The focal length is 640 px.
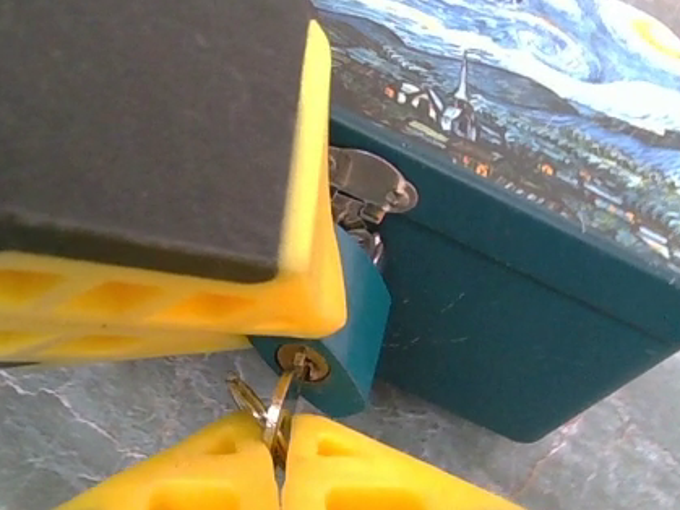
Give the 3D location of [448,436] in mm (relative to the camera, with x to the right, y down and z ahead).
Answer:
(31, 53, 193)

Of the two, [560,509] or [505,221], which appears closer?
[505,221]

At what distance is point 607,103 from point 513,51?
0.03 metres

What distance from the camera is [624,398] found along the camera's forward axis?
22.4 centimetres

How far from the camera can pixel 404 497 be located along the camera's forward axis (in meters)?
0.07

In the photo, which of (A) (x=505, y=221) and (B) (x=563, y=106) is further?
(B) (x=563, y=106)

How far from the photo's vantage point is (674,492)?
21.2 cm

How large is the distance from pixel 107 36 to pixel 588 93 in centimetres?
14.3

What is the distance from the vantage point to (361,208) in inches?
4.96

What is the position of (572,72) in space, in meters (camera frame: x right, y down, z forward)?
(0.060, -0.047, 0.165)

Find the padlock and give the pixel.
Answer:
(352, 320)

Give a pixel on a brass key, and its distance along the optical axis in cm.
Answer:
(283, 393), 9.0 cm

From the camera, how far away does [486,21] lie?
0.17m

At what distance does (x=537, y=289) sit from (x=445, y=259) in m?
0.02

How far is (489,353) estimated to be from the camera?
0.16 metres

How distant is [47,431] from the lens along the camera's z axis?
0.15 m

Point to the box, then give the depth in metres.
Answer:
(523, 265), 0.133 metres

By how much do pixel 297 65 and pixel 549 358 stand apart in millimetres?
112

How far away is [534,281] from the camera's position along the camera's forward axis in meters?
0.14

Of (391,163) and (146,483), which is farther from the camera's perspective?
(391,163)
